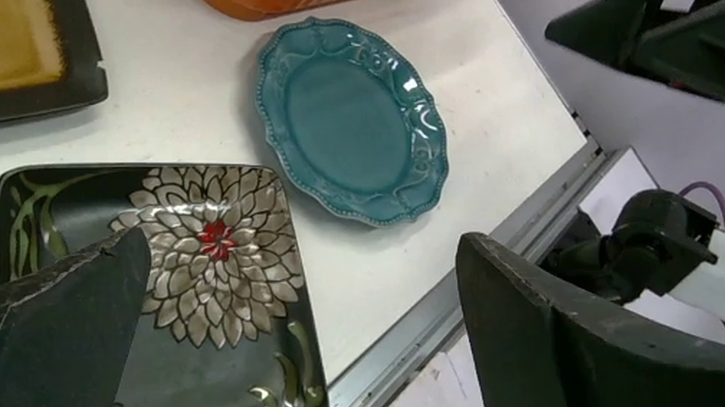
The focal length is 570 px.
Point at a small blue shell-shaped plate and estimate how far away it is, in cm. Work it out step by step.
Pixel: (354, 124)
Opposite edges: (297, 24), (407, 219)
Size in pixels = sqrt((407 - 297)^2 + (219 - 24)^2) = 224 px
True size ≈ 19.7 cm
Distance from the camera = focal length * true size / size in pixels = 570 * 19.7 / 224 = 50.1 cm
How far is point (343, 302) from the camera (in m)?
0.446
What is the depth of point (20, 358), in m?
0.090
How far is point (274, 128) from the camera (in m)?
0.445
